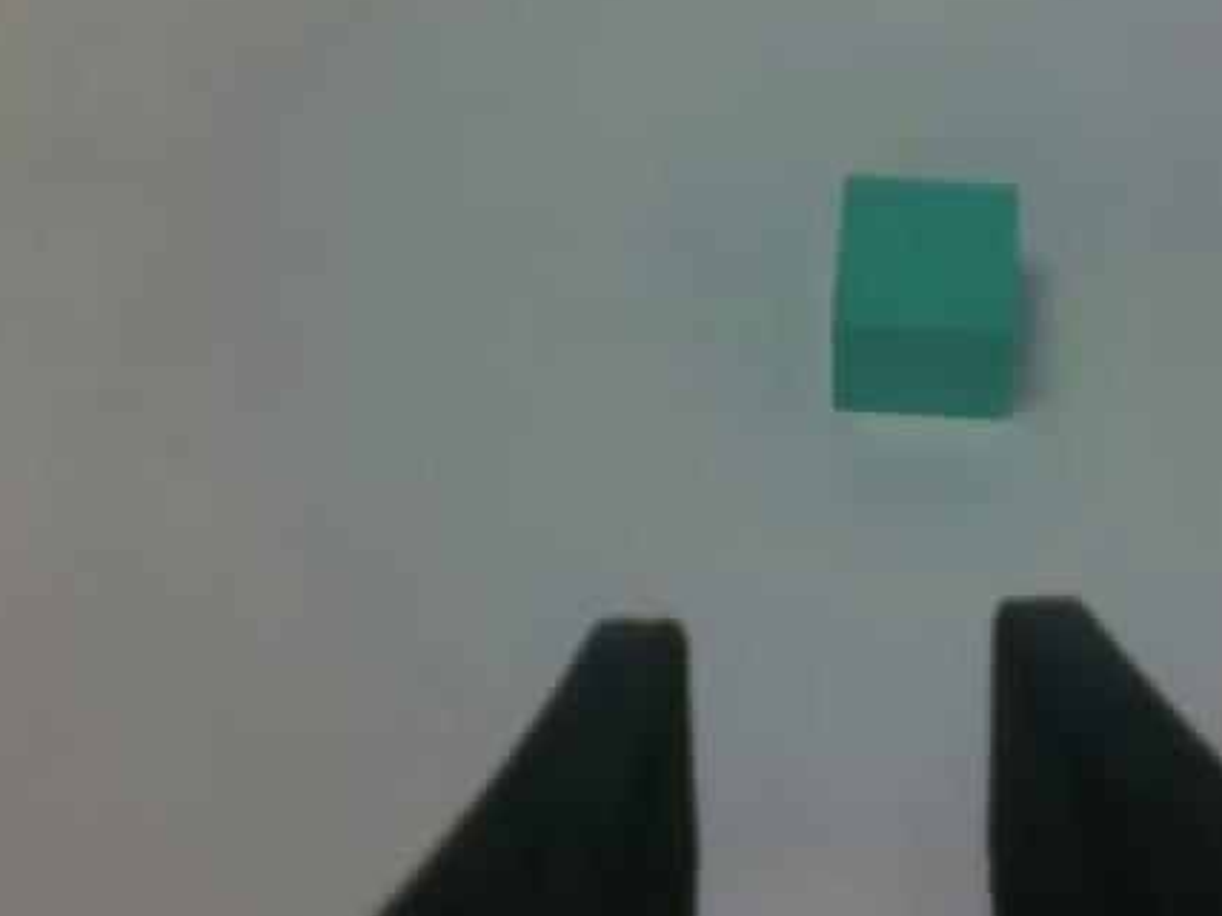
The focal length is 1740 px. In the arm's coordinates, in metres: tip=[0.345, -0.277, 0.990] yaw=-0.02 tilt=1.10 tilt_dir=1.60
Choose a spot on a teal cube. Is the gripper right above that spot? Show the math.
Teal cube: pixel (931, 299)
Going straight down, the gripper lands: below the picture
Error right in the picture ~ 0.024 m
Error up in the picture ~ 0.182 m
Picture right, in the arm's axes = (cos(yaw), sin(yaw)) = (cos(-0.02), sin(-0.02)) = (1.000, -0.020)
Picture up, in the arm's axes = (-sin(yaw), cos(yaw)) = (0.020, 1.000)
Move = error right * picture right + error up * picture up = 0.024 * (1.000, -0.020) + 0.182 * (0.020, 1.000) = (0.028, 0.182) m
New position = tip + move = (0.345, -0.277) + (0.028, 0.182) = (0.373, -0.095) m
Distance to move = sqrt(0.028**2 + 0.182**2) = 0.184 m
Lined up (within 0.02 m)? 0.184 >= 0.02, so no
